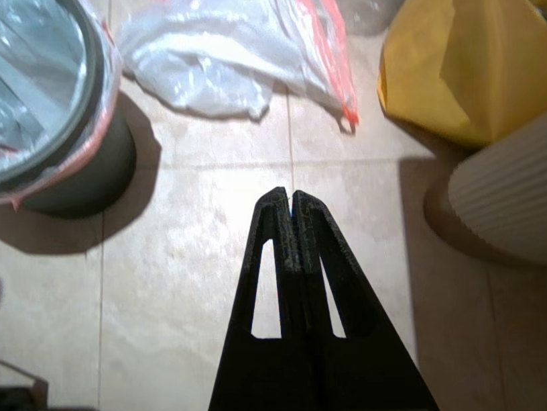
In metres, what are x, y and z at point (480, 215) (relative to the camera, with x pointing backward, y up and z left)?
(-0.569, -0.013, -0.267)

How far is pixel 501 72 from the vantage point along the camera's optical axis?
0.51 m

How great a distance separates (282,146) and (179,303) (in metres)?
0.30

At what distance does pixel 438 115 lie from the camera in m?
0.64

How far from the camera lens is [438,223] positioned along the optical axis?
68.1 centimetres

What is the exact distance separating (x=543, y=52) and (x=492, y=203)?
177mm

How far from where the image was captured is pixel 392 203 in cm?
71.2

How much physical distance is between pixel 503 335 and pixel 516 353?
3.3cm

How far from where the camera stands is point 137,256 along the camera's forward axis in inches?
26.36

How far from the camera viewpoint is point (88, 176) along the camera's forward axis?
52.8 cm

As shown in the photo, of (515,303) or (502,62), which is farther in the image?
(515,303)

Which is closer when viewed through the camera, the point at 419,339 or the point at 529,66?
the point at 529,66

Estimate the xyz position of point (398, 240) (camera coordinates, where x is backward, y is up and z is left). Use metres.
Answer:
(-0.702, -0.056, -0.200)

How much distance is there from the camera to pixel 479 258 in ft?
2.28

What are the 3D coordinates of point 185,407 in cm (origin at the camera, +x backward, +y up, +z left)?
(-62.6, -30.2, 13.2)

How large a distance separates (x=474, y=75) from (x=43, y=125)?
556mm

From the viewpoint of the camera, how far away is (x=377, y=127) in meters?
0.73

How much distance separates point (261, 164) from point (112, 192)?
0.24 metres

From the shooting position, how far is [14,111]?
528 mm

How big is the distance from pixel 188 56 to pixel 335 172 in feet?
0.96
